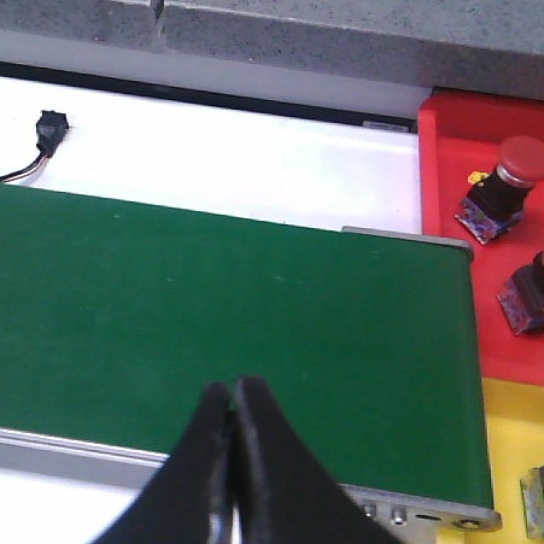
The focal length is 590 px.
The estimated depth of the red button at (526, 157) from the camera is 15.3 inches.
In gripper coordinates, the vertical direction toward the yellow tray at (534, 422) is down.
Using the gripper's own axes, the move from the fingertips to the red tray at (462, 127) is 7.3 inches right, 0.2 inches up and 16.0 inches forward.
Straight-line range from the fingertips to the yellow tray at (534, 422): 12.3 inches.
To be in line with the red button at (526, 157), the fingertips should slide 7.4 inches right.
